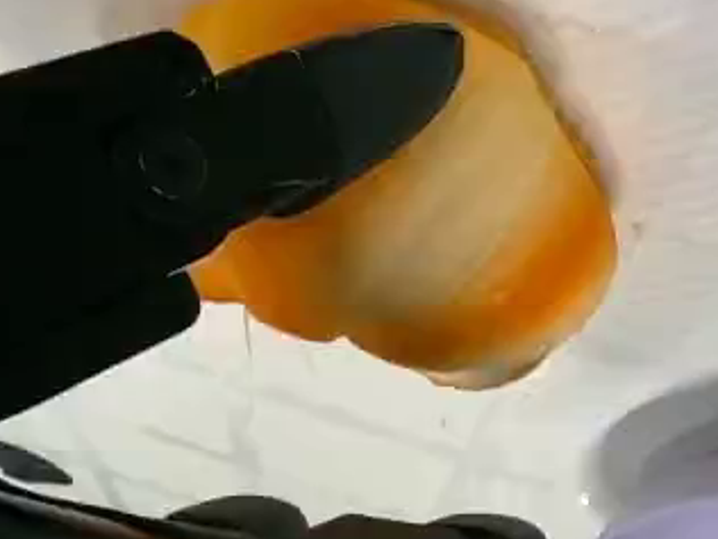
Query: Identify the one closer to the camera: pixel (248, 369) or the bread at pixel (446, 242).
Result: bread at pixel (446, 242)
Query: Less than 7 cm from the camera: is that where pixel (466, 312) is?
Result: No
Query: Distance of pixel (398, 383) from camera < 20 cm?
Result: No
Query: Is the camera more than 29 cm away from pixel (591, 396)?
Result: No
Query: How far do you reckon the bread at pixel (446, 242) is from pixel (248, 369) in cm?
Result: 15.9
Query: I need to know: is pixel (573, 55) nearer the camera than pixel (51, 51) is?
Result: Yes
Query: How far away does pixel (476, 321) sit from the point where this was shot in cm?
Result: 14.3
